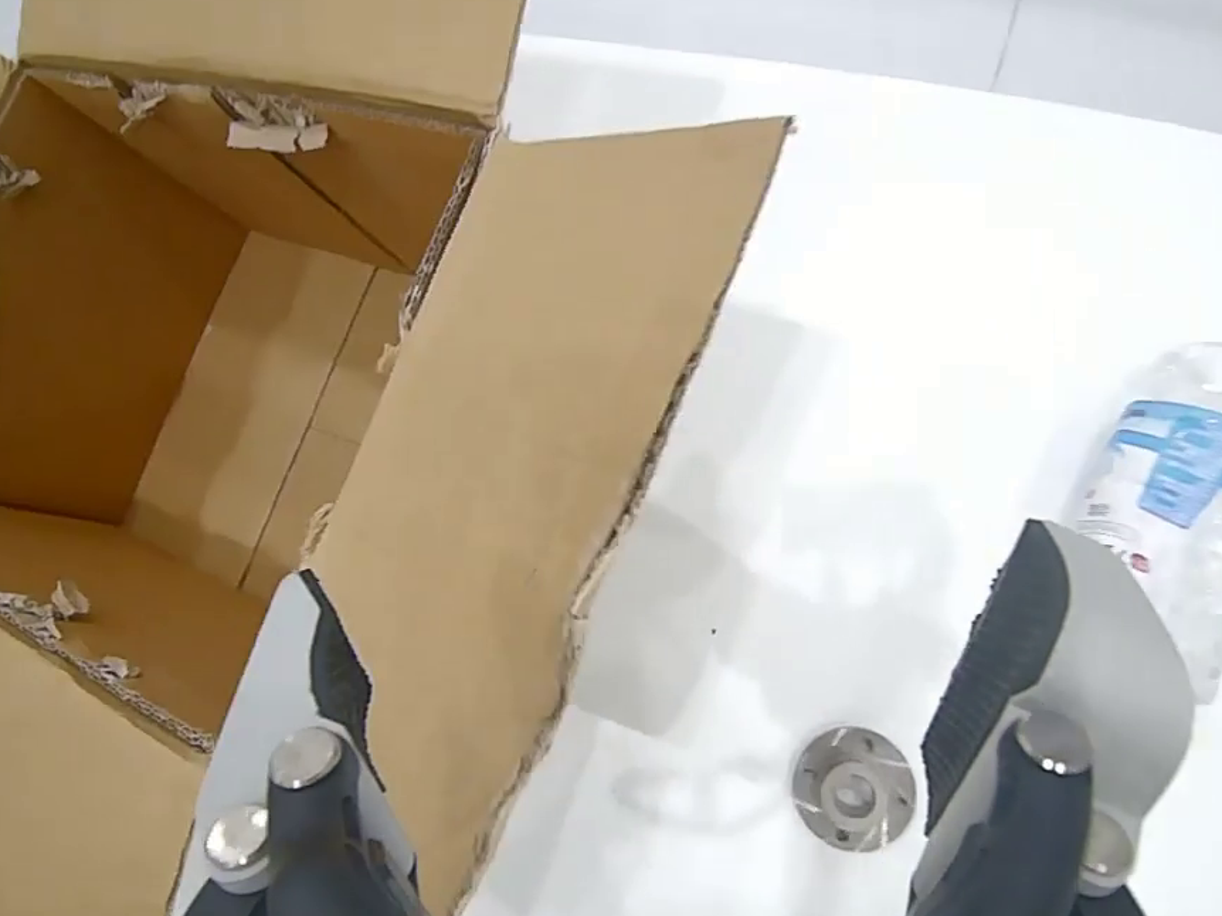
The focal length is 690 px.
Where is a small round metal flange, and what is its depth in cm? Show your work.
Position in the image: (852, 796)
Endpoints: (808, 830), (898, 751)
Size in pixels = sqrt((898 - 808)^2 + (830 - 751)^2) = 120 px
True size ≈ 5.5 cm
Distance = focal length * true size / size in pixels = 690 * 5.5 / 120 = 31.6 cm
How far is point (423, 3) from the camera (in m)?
0.234
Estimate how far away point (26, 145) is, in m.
0.330
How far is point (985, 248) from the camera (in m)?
0.352
